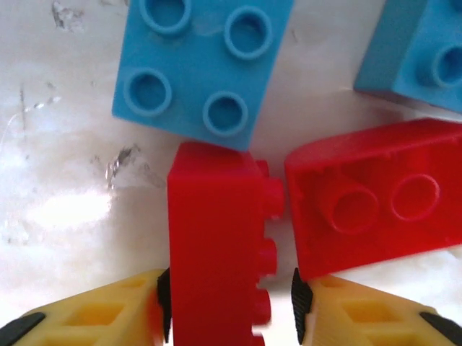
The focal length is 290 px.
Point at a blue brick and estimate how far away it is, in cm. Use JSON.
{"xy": [198, 59], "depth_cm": 5.8}
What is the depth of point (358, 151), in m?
0.07
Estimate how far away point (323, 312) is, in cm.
6.6
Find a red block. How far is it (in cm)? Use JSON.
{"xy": [376, 192], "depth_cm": 7.2}
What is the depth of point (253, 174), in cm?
6.0
